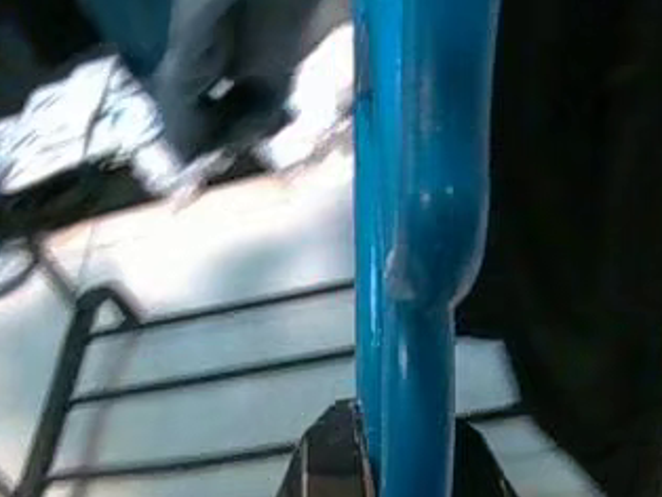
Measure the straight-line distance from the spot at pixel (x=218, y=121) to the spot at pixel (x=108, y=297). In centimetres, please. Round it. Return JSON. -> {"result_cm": 87}
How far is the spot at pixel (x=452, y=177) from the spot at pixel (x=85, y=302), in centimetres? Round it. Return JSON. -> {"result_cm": 119}
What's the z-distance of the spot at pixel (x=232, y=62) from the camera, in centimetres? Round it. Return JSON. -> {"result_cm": 41}
